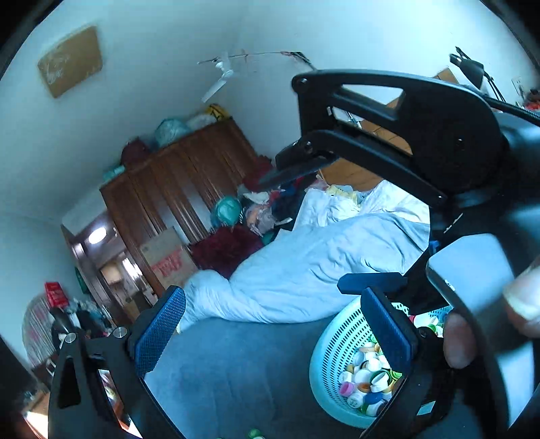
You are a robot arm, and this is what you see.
Query: Range to the point at (291, 77)?
Result: 1449 millimeters
Query: Range to the point at (389, 136)?
Result: 1051 millimeters
Query: Range to the point at (273, 225)?
Result: 1884 millimeters
